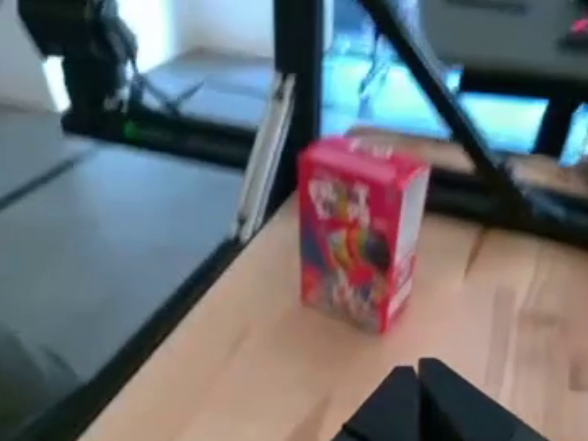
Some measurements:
Side to side, the width of the red box is about 8 centimetres.
The object referred to as the red box is roughly 12 centimetres long.
